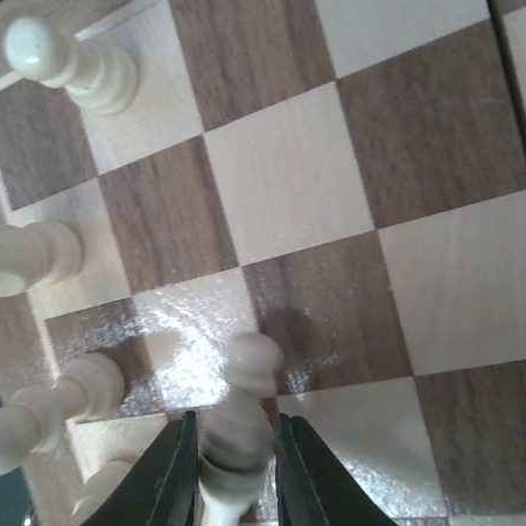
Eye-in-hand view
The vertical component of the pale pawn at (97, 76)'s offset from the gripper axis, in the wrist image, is seven centimetres up.
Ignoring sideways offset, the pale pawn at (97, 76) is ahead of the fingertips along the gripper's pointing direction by three centimetres.
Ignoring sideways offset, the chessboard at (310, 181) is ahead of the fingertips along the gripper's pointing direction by two centimetres.
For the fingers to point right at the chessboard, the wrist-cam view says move up.
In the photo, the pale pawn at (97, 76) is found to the left of the gripper.
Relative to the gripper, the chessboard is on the right.
